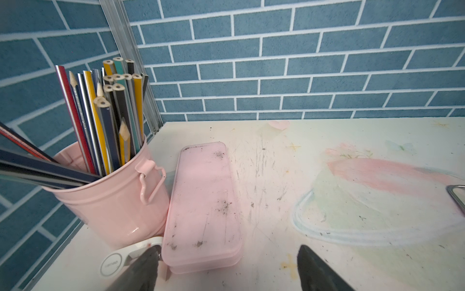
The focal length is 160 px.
fingertip-to-flat pink case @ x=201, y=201 distance - 13 centimeters
